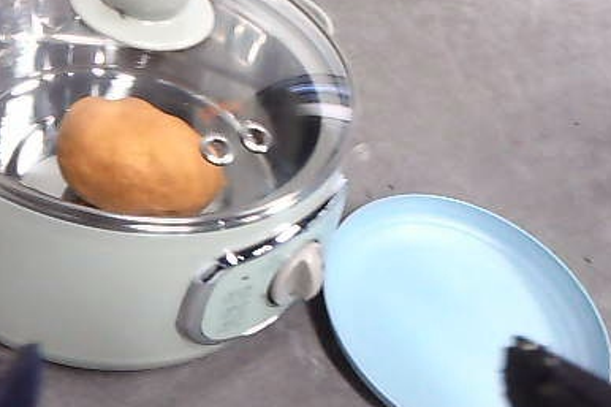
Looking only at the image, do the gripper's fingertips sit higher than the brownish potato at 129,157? Nope.
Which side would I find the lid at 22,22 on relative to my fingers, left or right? left
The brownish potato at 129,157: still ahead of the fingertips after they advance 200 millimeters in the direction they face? Yep.
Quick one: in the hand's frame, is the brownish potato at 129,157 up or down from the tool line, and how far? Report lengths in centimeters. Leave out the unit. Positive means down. 3.1
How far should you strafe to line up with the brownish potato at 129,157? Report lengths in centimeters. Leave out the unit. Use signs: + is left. 7.7
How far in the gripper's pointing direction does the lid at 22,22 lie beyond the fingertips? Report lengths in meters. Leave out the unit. 0.298
